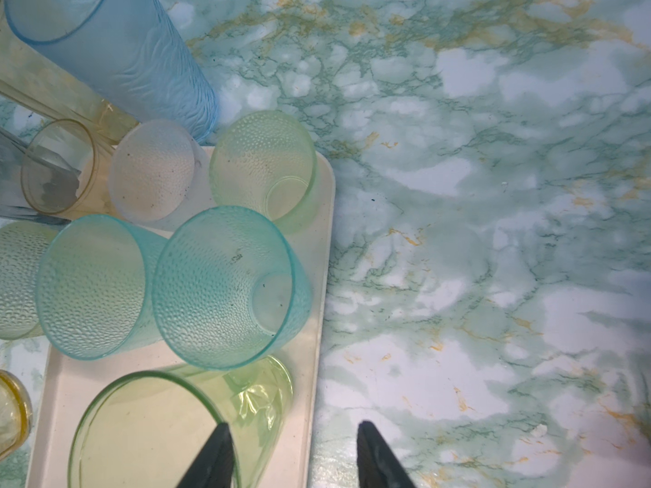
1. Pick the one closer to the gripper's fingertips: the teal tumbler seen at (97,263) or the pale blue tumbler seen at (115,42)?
The teal tumbler.
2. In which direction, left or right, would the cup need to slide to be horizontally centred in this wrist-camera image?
Right.
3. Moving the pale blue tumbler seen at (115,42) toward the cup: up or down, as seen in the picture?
Down.
